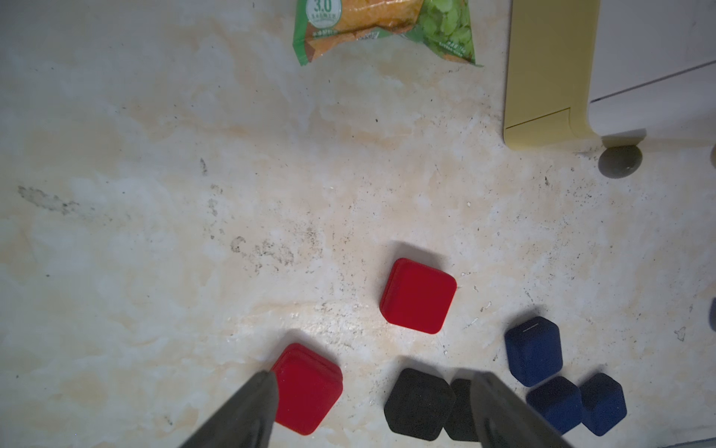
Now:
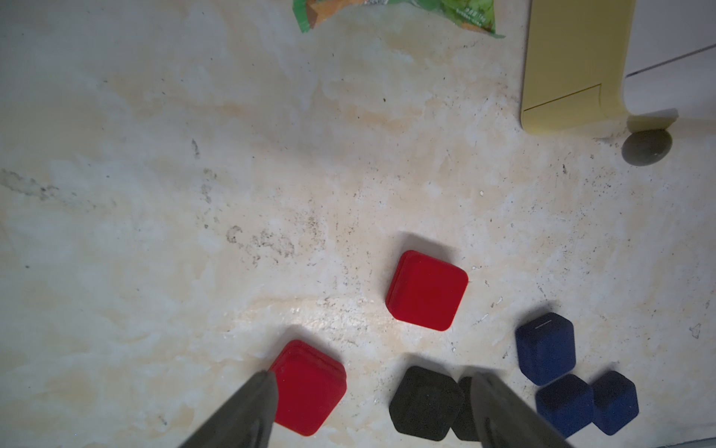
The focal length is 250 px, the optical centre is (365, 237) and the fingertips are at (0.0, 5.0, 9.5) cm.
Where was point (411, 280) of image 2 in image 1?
[404, 286]
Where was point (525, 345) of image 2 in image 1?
[514, 347]
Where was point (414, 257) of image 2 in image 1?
[406, 265]
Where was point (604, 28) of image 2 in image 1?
[571, 59]
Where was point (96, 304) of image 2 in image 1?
[109, 309]
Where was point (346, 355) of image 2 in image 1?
[343, 358]
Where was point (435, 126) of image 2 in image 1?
[423, 143]
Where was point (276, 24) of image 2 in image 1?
[277, 55]
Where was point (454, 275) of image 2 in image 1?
[444, 281]
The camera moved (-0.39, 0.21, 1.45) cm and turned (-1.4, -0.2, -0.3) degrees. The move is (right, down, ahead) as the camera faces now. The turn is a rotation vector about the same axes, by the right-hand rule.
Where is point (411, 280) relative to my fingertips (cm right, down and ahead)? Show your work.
In image 1: (404, 286)
Lens distortion: small
Corrected for the turn = (404, 286) rotated by (1.4, 0.2, 0.3) degrees = (404, 280)
Disparity in x = 404 - 411 = -7 px, too small to triangulate
Depth ≈ 19.7 cm
Right of the camera ≈ 3.6 cm
Down from the camera ≈ 3.2 cm
Offset = (right, down, depth) - fingertips = (3.6, 3.2, 19.7) - (0.0, 5.0, 9.5) = (3.6, -1.8, 10.2) cm
Between the fingers? no
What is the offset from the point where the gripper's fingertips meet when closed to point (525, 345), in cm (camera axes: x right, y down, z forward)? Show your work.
In image 1: (514, 347)
Lens distortion: small
Corrected for the turn = (514, 347) rotated by (1.4, 0.2, 0.3) degrees = (513, 341)
Disparity in x = 513 - 525 = -12 px
Pixels from centre = 513 - 365 = 148 px
Depth = (focal length * move right - pixels from centre * move ahead) / disparity = (250 * (-0.39) - 148 * 1.45) / (-12) = (-97.5 - 214.6) / (-12) = -312.1 / (-12) = 26.0 cm
Right of the camera ≈ 16.6 cm
Down from the camera ≈ 10.4 cm
Offset = (right, down, depth) - fingertips = (16.6, 10.4, 26.0) - (0.0, 5.0, 9.5) = (16.6, 5.4, 16.5) cm
Between the fingers? no
